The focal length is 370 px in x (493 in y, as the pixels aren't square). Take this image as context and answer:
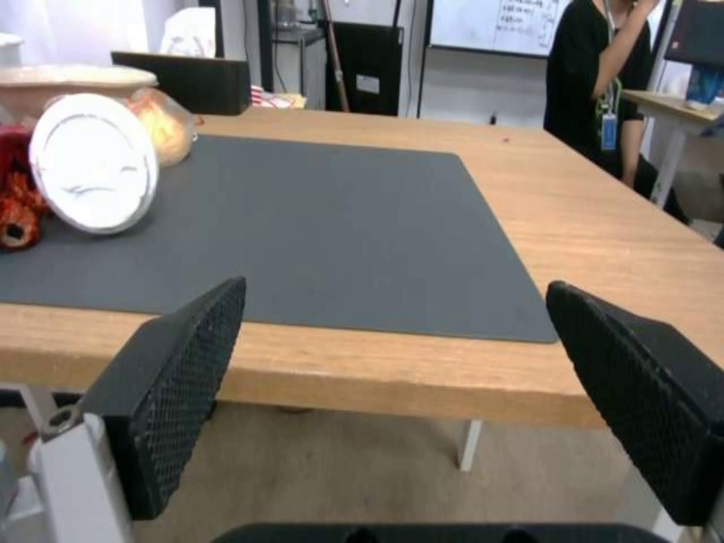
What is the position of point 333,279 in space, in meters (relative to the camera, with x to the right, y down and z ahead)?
(-0.024, 0.004, 0.285)

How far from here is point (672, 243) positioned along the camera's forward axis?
1.193 ft

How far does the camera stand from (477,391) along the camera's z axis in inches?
8.17

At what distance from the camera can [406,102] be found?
2729 millimetres

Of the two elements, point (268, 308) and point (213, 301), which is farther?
point (268, 308)

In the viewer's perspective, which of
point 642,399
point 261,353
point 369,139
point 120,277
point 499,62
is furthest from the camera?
point 499,62

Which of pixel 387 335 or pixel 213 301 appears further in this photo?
pixel 387 335

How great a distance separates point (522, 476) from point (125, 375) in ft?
3.90

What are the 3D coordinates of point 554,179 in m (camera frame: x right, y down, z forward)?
(0.268, -0.098, 0.509)

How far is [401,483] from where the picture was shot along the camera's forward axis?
1.02 metres

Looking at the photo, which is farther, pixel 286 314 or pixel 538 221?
pixel 538 221

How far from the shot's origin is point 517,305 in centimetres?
26.9

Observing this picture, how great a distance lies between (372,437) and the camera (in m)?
1.13

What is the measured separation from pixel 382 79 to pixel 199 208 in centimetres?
247.9

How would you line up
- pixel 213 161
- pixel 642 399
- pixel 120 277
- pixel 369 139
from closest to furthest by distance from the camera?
pixel 642 399 → pixel 120 277 → pixel 213 161 → pixel 369 139

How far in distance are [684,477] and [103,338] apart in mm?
273

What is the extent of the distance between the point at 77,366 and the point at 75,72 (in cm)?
50.5

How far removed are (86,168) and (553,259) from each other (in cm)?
40.3

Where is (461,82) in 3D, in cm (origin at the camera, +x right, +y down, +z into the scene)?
(73.8, -108.0, 274.5)

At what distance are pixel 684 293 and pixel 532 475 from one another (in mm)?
909

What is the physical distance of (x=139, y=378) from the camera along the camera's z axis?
0.225ft

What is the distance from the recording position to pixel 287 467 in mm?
1035

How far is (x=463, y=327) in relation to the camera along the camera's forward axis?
247mm
